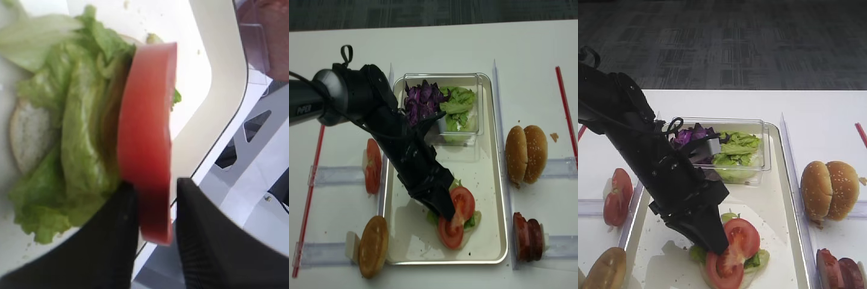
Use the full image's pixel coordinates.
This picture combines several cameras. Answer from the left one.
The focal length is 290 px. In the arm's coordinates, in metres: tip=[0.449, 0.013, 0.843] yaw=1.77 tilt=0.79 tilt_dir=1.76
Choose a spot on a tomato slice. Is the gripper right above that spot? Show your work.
Tomato slice: at (147, 121)
Going straight down, the gripper lands at: (84, 156)
Offset right in the picture ≈ -0.011 m (as if seen from straight overhead; perspective puts the point's pixel right of the landing spot)
Offset up in the picture ≈ 0.038 m
Picture right, in the arm's axes = (cos(yaw), sin(yaw)) = (cos(1.77), sin(1.77)) = (-0.198, 0.980)
Picture up, in the arm's axes = (-sin(yaw), cos(yaw)) = (-0.980, -0.198)
Move = offset right × picture right + offset up × picture up = -0.011 × (-0.198, 0.980) + 0.038 × (-0.980, -0.198) = (-0.035, -0.018) m
Goal = tip + move = (0.449, 0.013) + (-0.035, -0.018) = (0.414, -0.005) m
Length of the move = √((-0.035)² + (-0.018)²) = 0.039 m
Lined up (within 0.02 m)? 0.039 ≥ 0.02, so no
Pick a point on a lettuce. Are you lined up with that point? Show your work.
Lettuce: at (77, 121)
Going straight down, the gripper lands at: (84, 156)
Offset right in the picture ≈ -0.023 m
Offset up in the picture ≈ 0.036 m
Picture right, in the arm's axes = (cos(yaw), sin(yaw)) = (cos(1.77), sin(1.77)) = (-0.198, 0.980)
Picture up, in the arm's axes = (-sin(yaw), cos(yaw)) = (-0.980, -0.198)
Move = offset right × picture right + offset up × picture up = -0.023 × (-0.198, 0.980) + 0.036 × (-0.980, -0.198) = (-0.031, -0.030) m
Goal = tip + move = (0.449, 0.013) + (-0.031, -0.030) = (0.418, -0.017) m
Length of the move = √((-0.031)² + (-0.030)²) = 0.043 m
Lined up (within 0.02 m)? 0.043 ≥ 0.02, so no
